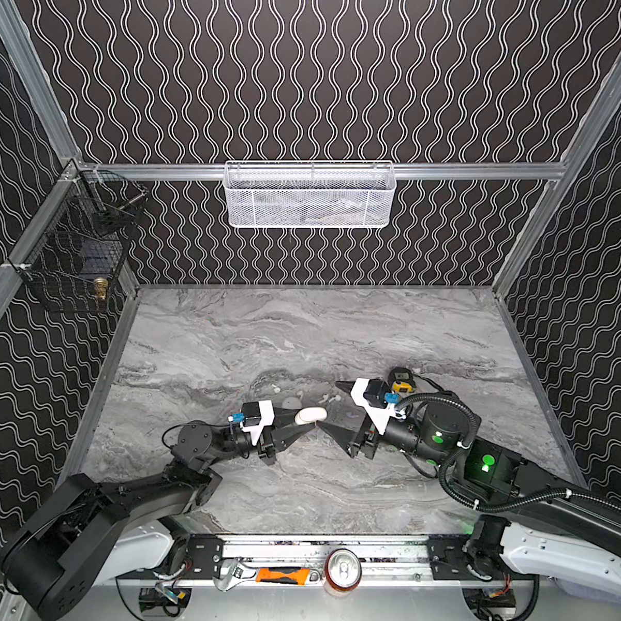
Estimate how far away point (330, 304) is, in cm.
119.8
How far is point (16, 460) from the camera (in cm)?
75.9
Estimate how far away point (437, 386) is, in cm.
100.6
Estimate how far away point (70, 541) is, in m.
0.488
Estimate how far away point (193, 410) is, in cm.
96.8
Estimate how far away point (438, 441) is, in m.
0.510
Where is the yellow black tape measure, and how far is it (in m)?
(402, 380), 0.997 m
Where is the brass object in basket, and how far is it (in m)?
(99, 283), 0.839 m
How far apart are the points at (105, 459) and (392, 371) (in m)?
0.730
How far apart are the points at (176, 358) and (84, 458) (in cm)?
32.1
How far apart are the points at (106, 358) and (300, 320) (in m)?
0.575
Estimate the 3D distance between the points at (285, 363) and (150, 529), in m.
0.531
